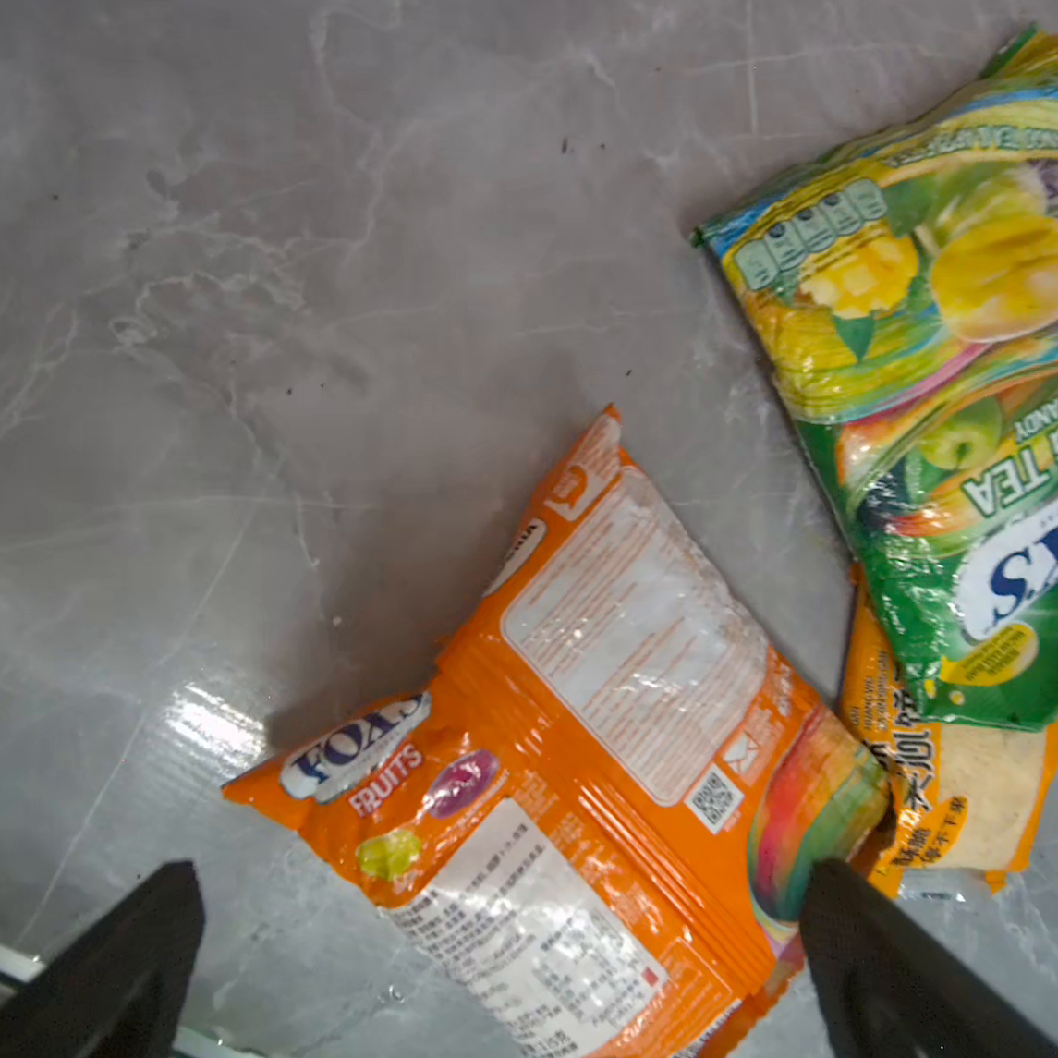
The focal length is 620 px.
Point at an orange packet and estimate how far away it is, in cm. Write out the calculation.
Pixel: (585, 814)
Endpoints: (436, 958), (764, 634)
Apparent size = √((764 - 436)² + (958 - 634)²) = 461 px
Real size ≈ 11.2 cm
Distance from the camera = focal length · real size / apparent size = 620 · 11.2 / 461 = 15.1 cm
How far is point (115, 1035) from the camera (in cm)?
7.5
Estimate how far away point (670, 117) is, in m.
0.184
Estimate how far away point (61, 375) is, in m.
0.160
